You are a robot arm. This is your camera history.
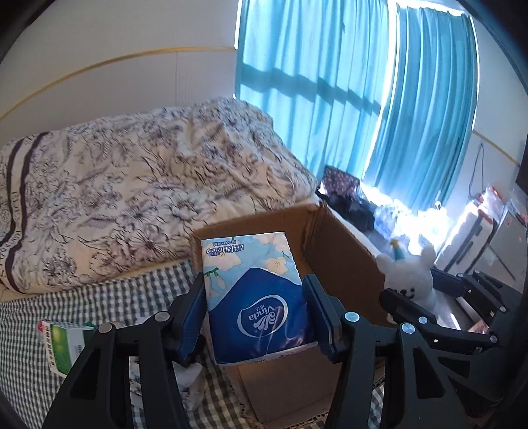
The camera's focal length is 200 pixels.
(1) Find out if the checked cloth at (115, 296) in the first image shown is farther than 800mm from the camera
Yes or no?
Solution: no
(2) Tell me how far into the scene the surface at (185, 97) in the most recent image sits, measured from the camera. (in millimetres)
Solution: ~893mm
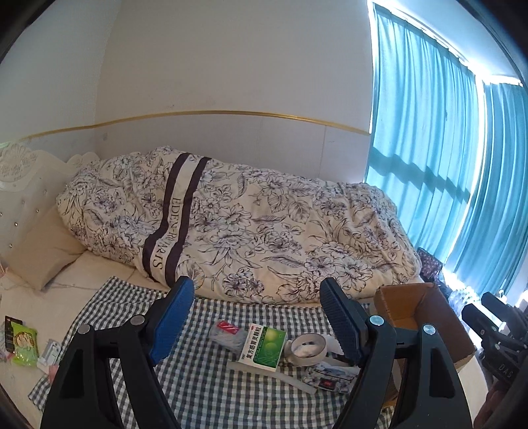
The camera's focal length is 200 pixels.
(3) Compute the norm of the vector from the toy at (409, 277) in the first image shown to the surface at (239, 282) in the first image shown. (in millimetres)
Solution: ~125mm
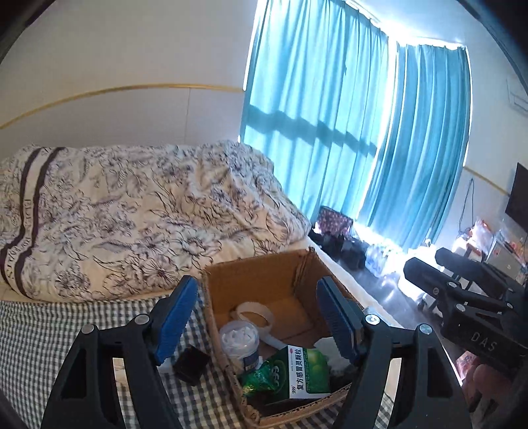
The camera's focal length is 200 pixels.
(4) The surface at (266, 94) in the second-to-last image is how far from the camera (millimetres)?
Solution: ~1061mm
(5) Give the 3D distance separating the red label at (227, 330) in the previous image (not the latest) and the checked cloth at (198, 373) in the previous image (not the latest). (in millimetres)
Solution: ~129mm
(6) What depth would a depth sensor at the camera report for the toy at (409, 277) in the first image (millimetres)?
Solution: ~118mm
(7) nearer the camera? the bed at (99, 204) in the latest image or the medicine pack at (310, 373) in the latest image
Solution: the medicine pack
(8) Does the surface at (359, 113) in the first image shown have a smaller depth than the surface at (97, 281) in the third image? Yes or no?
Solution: no
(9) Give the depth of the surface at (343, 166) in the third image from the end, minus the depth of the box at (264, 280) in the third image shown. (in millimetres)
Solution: 1457mm
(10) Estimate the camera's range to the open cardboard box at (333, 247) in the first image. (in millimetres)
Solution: ~328mm
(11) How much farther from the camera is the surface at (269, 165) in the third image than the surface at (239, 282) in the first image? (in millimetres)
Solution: 795mm
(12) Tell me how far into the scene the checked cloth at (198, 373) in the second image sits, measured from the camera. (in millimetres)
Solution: ~355mm
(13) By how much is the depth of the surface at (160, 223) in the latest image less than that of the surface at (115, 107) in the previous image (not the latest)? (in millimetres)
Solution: 547mm
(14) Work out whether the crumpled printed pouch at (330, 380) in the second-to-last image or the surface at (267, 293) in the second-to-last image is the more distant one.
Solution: the surface at (267, 293) in the second-to-last image
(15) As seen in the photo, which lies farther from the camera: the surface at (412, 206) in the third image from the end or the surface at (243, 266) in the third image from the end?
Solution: the surface at (412, 206) in the third image from the end
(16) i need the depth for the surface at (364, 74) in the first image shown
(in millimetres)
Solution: ~1211mm
